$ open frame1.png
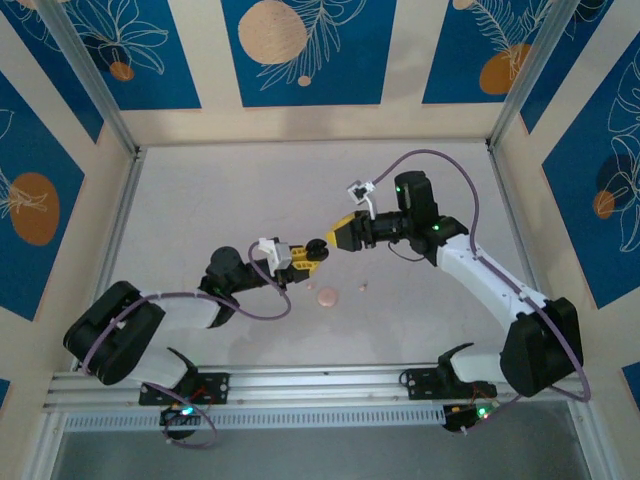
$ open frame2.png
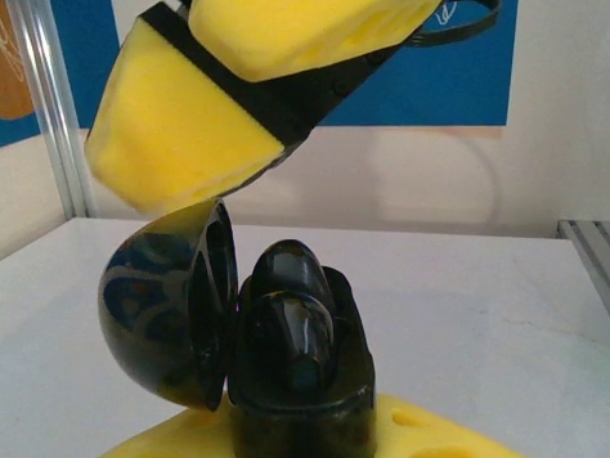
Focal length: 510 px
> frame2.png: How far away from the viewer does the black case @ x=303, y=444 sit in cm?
I'd estimate 6.3cm.
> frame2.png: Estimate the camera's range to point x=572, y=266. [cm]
It's 54.6cm away.
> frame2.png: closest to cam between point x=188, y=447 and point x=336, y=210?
Point x=188, y=447 is closest.
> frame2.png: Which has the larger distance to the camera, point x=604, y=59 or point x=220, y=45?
The more distant is point x=604, y=59.
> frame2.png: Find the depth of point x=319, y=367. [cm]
It's 6.5cm away.
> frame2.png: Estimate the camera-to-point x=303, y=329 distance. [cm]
That's 6.8cm.
